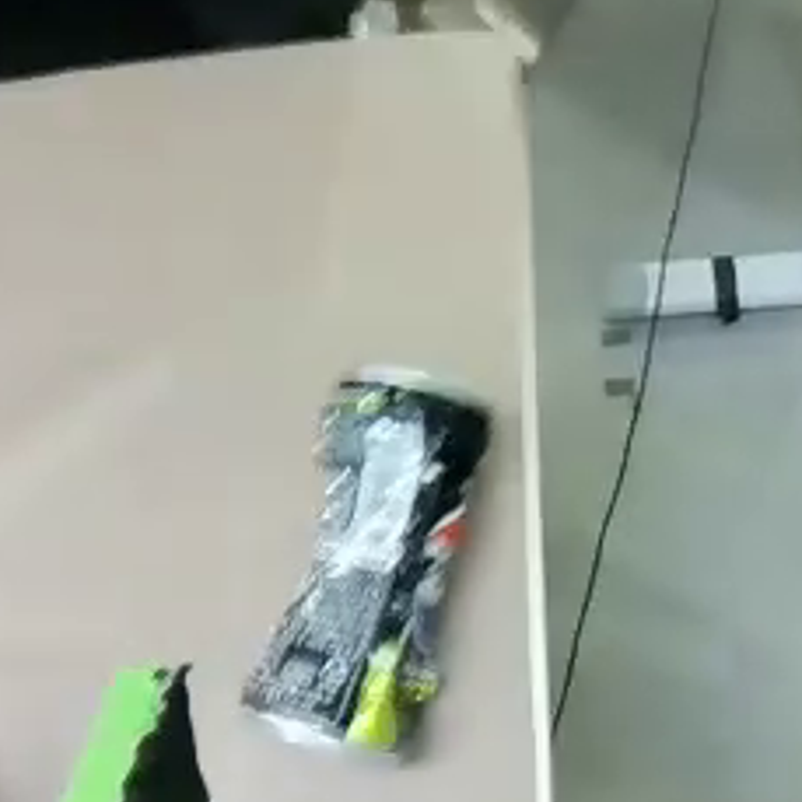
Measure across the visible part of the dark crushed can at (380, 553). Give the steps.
Real span ≈ 10.6 cm
Opposite edges: (326, 739), (430, 383)
Span in pixels = √((430 − 326)² + (739 − 383)²) = 371 px
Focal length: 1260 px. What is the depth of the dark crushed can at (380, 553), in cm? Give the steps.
Distance = focal length × real span ÷ span in pixels = 1260 × 10.6 ÷ 371 = 36.0 cm
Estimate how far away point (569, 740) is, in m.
1.179
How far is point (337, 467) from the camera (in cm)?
36.8
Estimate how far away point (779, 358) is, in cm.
131.7
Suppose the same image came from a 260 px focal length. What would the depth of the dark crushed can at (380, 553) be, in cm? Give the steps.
Distance = focal length × real span ÷ span in pixels = 260 × 10.6 ÷ 371 = 7.4 cm
